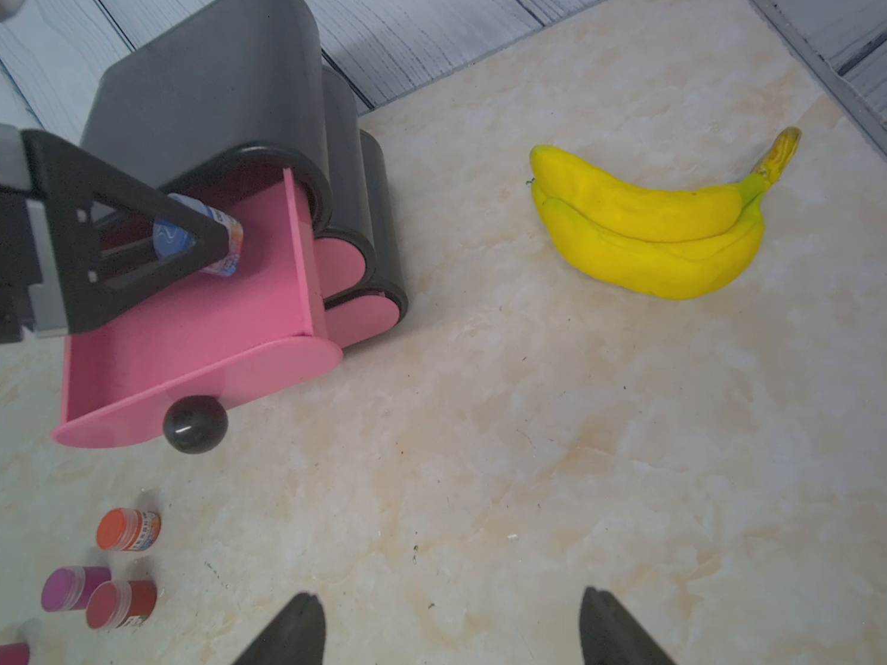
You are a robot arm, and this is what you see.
What forward distance along the tool axis separates the fingertips from the orange-red can at (126,530)?
[1] 0.115 meters
[2] 0.179 meters
[2] 0.179 meters
In the left-right direction, how far is the black chest at (223,82) from the fingers?
[1] left by 0.138 meters
[2] right by 0.138 meters
[1] left by 0.138 meters
Distance from the jaw tips to the black chest at (223,82) along the approach axis?
[1] 0.095 meters
[2] 0.218 meters
[3] 0.144 meters
[4] 0.063 meters
[2] 0.218 meters
Estimate the left/right move needed to align the gripper with the orange-red can at (126,530).
[1] left by 0.278 meters
[2] right by 0.278 meters
[1] left by 0.278 meters
